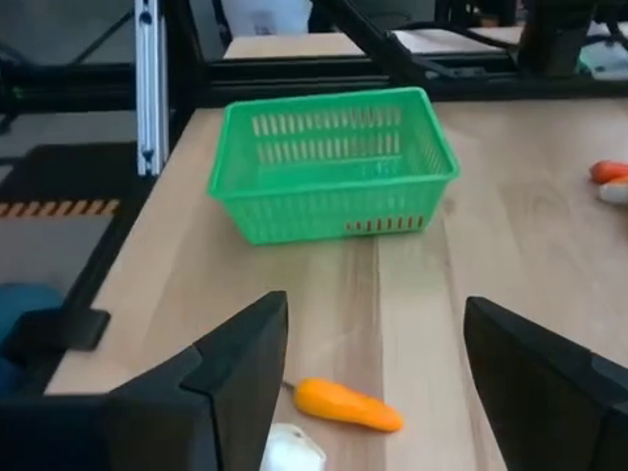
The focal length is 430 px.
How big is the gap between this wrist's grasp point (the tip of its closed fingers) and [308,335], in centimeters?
14.6

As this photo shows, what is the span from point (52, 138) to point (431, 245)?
219.5 centimetres

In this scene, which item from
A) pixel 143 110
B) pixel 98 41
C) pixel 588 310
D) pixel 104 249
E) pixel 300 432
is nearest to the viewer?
pixel 300 432

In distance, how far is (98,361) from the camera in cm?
24.9

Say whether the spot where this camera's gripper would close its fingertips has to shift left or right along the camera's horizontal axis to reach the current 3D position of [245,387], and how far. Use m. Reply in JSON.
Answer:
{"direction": "left", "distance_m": 0.029}

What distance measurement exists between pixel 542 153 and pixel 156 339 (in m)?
0.328

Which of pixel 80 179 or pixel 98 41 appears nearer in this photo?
pixel 80 179

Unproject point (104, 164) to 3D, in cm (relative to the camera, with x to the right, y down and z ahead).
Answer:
(-87.0, -29.7, 181.7)

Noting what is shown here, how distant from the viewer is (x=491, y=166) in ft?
1.114

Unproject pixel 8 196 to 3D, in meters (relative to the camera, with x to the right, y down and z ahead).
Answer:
(-1.182, -0.150, 1.714)

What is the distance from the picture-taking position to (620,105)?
0.388 metres

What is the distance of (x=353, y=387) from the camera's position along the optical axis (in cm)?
22.1

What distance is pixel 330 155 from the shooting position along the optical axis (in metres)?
0.353

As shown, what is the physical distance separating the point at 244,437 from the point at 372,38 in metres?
0.374

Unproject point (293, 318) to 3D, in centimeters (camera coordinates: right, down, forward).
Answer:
(-1.2, 5.0, 25.6)

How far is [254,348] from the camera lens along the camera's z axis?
2.95 inches

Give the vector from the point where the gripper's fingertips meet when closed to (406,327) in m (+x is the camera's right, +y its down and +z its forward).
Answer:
(0.036, 0.035, 0.135)

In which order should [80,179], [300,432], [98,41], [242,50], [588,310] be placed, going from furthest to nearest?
[98,41]
[80,179]
[242,50]
[588,310]
[300,432]

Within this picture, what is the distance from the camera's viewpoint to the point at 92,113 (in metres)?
0.469

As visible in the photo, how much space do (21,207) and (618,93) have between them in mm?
1885

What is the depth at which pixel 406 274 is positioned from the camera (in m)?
0.271

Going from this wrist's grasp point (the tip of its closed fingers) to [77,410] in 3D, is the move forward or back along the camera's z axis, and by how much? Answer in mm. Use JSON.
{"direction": "back", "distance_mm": 73}

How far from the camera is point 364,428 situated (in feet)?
0.678

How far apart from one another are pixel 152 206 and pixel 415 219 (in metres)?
0.205

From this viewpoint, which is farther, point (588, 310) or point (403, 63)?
point (403, 63)

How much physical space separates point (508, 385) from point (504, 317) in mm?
14

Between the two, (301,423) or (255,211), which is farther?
(255,211)
